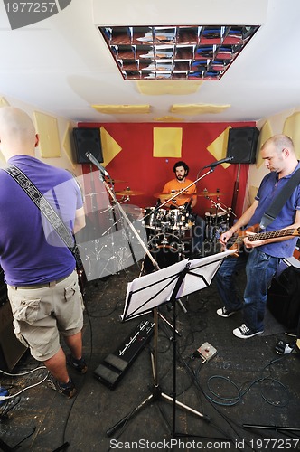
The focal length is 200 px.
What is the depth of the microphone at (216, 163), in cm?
174.5
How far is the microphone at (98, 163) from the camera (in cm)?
139.0
